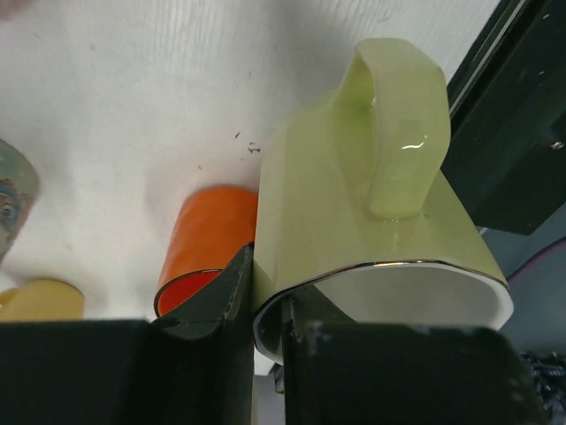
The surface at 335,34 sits 19.5 cm from the camera.
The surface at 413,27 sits 19.5 cm from the camera.
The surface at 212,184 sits 26.3 cm from the camera.
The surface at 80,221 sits 28.1 cm from the camera.
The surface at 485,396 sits 3.0 cm from the camera.
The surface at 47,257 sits 30.7 cm from the camera.
